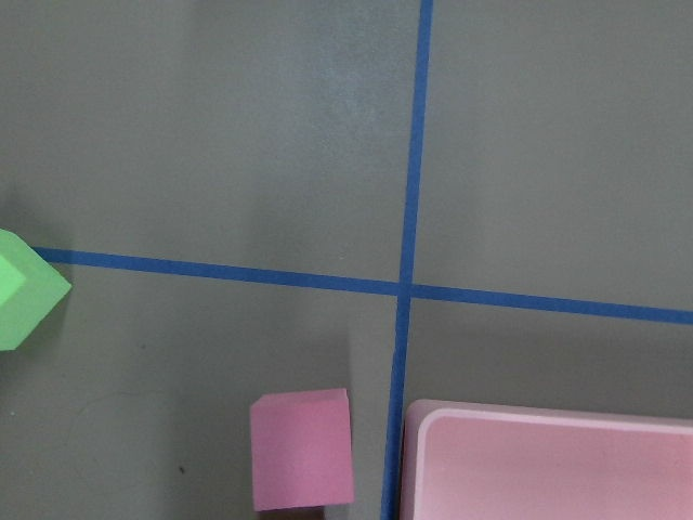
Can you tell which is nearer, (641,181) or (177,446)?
(177,446)

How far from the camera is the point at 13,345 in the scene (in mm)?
355

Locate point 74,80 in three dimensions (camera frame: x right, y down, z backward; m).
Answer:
(-0.214, -0.140, -0.392)

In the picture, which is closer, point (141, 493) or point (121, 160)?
point (141, 493)

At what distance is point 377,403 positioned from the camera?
14.38 inches

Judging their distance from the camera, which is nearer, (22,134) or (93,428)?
(93,428)

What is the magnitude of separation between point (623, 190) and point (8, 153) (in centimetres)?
47.9

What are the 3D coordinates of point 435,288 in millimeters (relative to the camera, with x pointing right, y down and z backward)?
(67, 23, -377)

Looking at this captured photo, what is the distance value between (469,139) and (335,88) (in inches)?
4.47

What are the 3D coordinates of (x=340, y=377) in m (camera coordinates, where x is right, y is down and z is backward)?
(-0.005, 0.088, -0.367)

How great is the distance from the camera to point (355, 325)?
372mm

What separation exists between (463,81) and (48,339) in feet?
1.225

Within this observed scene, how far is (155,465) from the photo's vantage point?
35.7cm

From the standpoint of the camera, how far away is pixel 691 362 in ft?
1.230

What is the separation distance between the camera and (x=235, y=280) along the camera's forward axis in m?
0.373

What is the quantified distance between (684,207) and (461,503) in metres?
0.285

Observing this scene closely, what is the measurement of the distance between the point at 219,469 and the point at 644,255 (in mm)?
358

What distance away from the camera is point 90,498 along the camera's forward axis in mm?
353

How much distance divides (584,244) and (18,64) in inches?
18.29

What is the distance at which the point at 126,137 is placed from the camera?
0.386m

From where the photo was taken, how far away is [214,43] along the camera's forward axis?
398 millimetres
